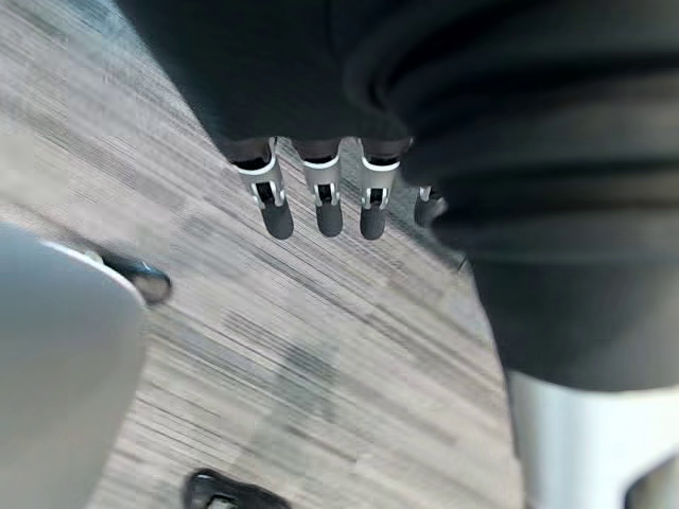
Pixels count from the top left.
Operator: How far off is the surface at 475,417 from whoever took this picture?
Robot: 71.4 cm
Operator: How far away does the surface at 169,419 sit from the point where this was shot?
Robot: 57.1 cm
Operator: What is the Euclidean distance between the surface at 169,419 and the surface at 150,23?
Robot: 66.4 cm
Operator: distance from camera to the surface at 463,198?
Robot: 6.0 cm
